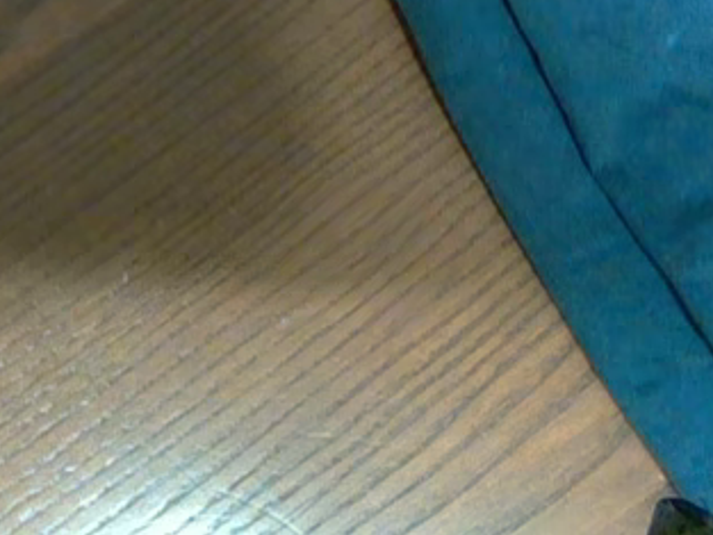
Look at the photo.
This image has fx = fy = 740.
the spot at (559,28) depth value - 19 centimetres
depth to the spot at (705,278) - 20 centimetres
distance from camera to the spot at (406,133) - 19 centimetres
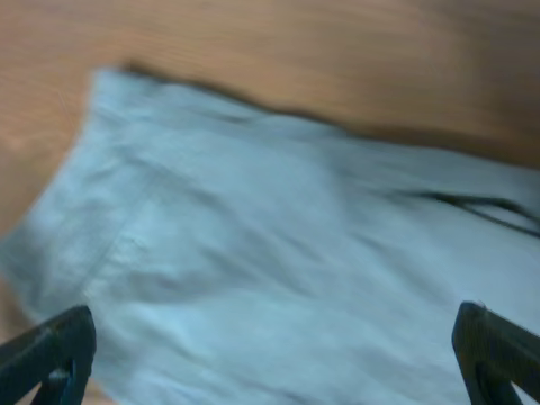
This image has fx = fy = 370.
the spot at (39,63) depth value - 37 centimetres
depth to the spot at (21,35) - 38 centimetres
distance from camera to the spot at (488,272) - 27 centimetres
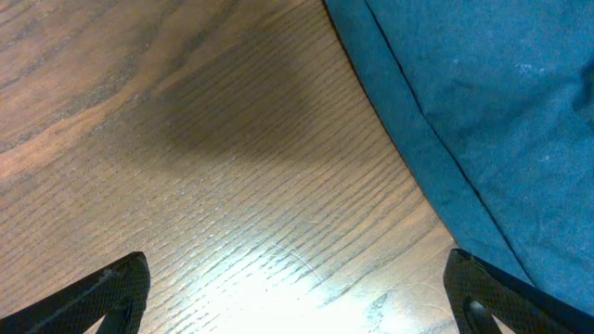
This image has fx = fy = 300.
the spot at (516,191) depth value - 19 centimetres
depth to the spot at (87,258) - 17 centimetres
distance from camera to the spot at (282,198) - 18 centimetres
